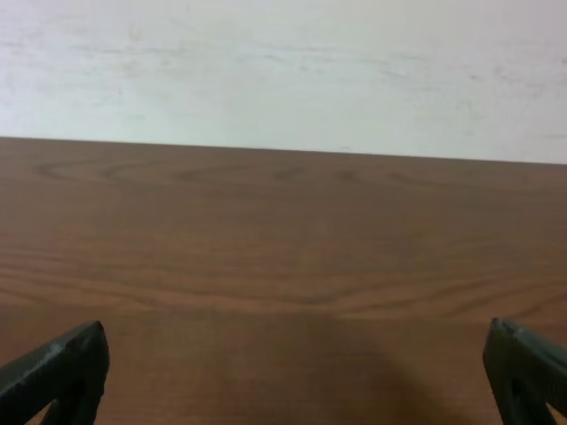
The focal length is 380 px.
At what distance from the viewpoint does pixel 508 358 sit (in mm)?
84

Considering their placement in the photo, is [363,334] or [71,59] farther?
[71,59]

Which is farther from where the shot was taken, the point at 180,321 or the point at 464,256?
the point at 464,256

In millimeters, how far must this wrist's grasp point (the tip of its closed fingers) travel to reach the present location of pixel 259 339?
213

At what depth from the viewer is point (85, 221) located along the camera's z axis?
423mm

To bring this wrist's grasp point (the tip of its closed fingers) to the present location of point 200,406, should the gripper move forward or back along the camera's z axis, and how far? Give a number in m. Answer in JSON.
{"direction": "forward", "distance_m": 0.155}

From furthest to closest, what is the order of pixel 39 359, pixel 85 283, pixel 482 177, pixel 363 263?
1. pixel 482 177
2. pixel 363 263
3. pixel 85 283
4. pixel 39 359

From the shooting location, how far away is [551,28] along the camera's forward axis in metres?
0.505

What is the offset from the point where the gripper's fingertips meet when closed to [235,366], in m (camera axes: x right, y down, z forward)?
(-0.036, 0.076, 0.181)

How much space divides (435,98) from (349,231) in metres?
0.278

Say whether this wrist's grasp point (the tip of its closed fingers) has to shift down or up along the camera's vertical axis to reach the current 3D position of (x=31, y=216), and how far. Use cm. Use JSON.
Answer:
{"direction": "up", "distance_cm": 3.0}

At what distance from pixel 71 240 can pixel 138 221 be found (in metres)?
0.068

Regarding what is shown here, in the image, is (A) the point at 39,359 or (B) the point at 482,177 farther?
(B) the point at 482,177

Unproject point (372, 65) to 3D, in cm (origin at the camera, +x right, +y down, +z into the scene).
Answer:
(12.7, -20.8, 53.8)

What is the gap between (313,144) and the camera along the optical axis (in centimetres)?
60.3

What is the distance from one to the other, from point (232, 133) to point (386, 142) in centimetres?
24.2

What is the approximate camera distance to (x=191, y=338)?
29.5 centimetres

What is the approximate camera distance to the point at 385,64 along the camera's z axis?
53.7 centimetres

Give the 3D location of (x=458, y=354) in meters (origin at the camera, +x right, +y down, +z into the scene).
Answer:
(0.135, 0.109, 0.289)

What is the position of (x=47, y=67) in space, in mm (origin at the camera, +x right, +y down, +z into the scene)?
(-343, -211, 561)

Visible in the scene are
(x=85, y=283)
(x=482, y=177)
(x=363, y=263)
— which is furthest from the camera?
(x=482, y=177)

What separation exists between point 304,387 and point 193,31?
47.4 cm

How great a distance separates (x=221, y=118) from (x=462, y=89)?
36.0 centimetres

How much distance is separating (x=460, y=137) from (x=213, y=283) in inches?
17.84

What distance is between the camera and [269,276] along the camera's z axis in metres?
0.357

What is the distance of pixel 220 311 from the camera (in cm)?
32.0

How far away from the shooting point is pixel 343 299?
336 millimetres
